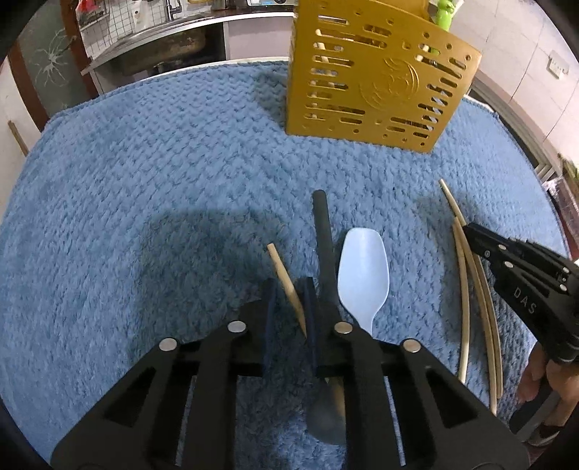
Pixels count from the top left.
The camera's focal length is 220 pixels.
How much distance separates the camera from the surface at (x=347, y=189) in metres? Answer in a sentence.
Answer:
The surface at (x=347, y=189) sits 0.158 metres from the camera.
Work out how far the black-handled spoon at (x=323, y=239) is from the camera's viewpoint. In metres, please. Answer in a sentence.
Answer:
Judging by eye, the black-handled spoon at (x=323, y=239) is 0.137 metres from the camera.
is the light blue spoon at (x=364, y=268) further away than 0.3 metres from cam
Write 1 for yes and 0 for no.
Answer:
0
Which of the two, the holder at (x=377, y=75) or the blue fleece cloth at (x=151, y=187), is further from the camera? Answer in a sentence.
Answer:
Depth comparison of the holder at (x=377, y=75) and the blue fleece cloth at (x=151, y=187): the farther is the blue fleece cloth.
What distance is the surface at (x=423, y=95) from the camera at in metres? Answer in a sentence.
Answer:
Seen from the camera, the surface at (x=423, y=95) lies at a depth of 0.133 metres.
